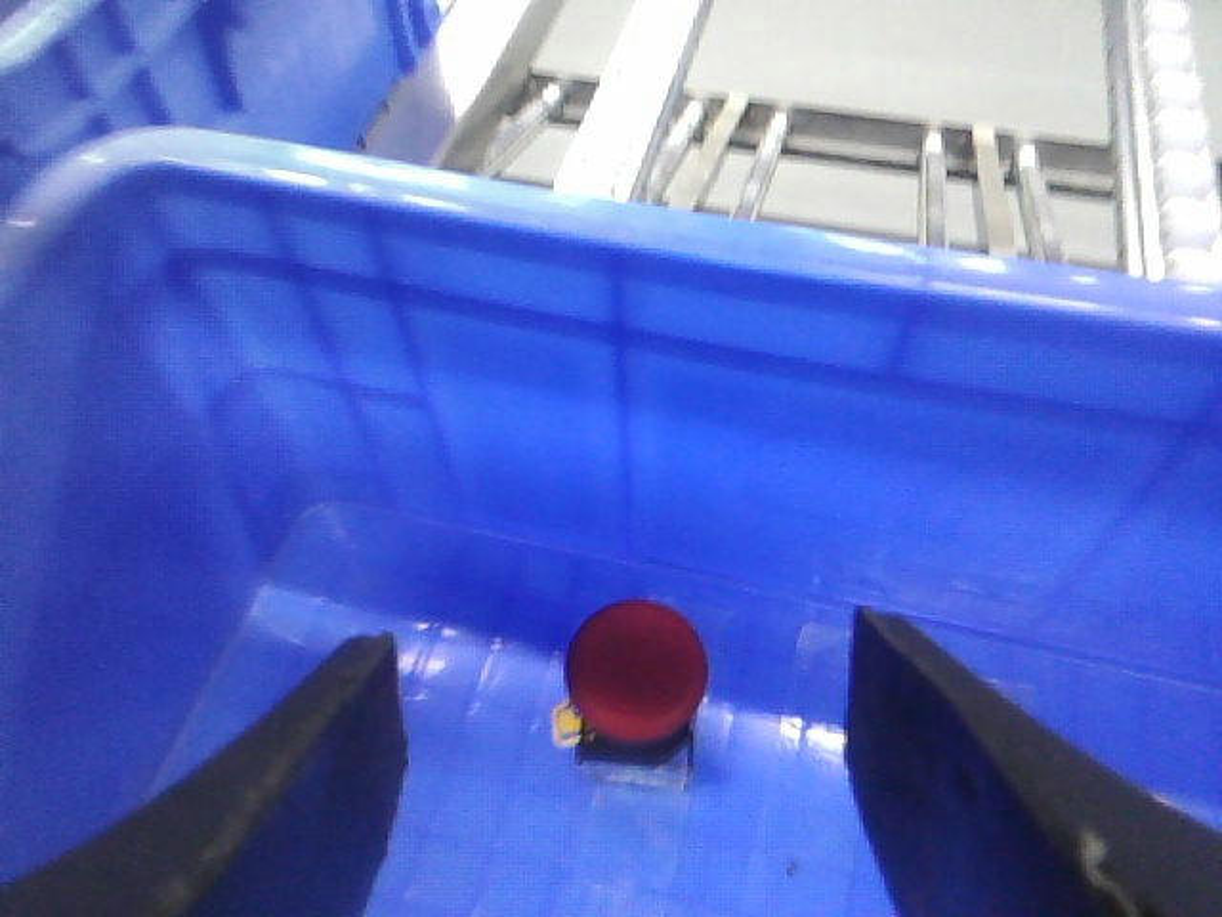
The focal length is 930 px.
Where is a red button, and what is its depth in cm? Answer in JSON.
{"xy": [636, 665], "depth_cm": 23.9}
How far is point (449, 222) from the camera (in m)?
0.219
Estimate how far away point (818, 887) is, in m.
0.273
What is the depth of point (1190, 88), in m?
0.512
